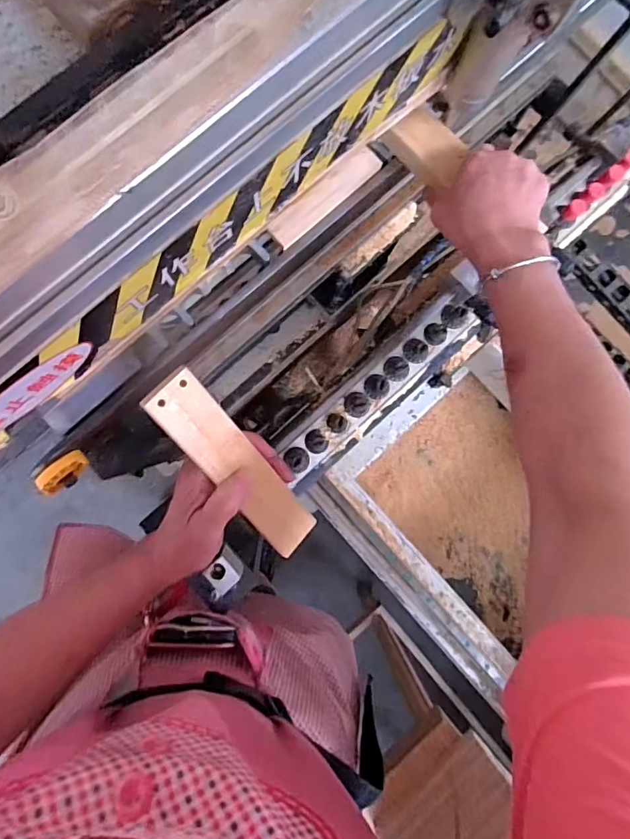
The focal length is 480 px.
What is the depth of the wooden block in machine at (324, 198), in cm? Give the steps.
Endpoints: (273, 239), (375, 153)
True size ≈ 13.0 cm
Apparent size = √((375 - 273)² + (239 - 153)²) = 133 px
Depth = focal length × true size / apparent size = 480 × 13.0 / 133 = 46.9 cm
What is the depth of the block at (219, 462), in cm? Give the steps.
Endpoints: (161, 385), (300, 543)
True size ≈ 16.5 cm
Apparent size = √((300 - 161)² + (543 - 385)²) = 210 px
Depth = focal length × true size / apparent size = 480 × 16.5 / 210 = 37.7 cm
